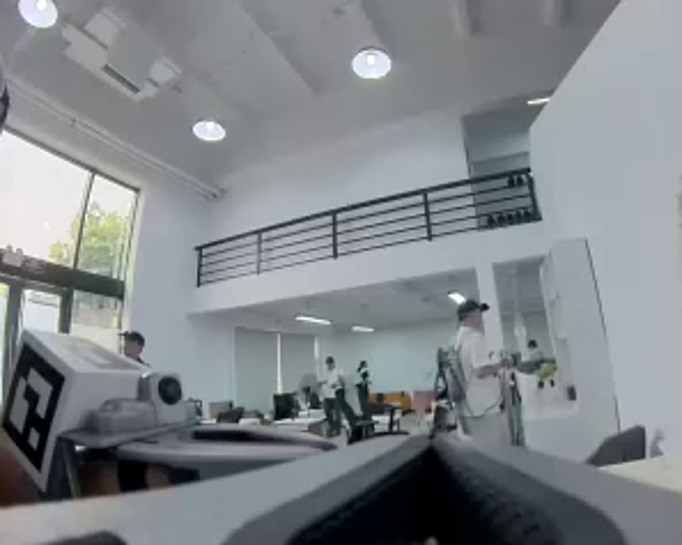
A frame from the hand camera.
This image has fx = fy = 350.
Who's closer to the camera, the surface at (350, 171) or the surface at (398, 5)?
The surface at (398, 5).
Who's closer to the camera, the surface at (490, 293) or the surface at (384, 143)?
The surface at (490, 293).
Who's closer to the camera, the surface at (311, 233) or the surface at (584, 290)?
The surface at (584, 290).
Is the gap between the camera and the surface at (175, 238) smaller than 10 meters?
Yes.
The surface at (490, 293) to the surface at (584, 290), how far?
2.33 meters.
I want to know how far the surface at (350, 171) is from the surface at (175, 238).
3.58 meters.
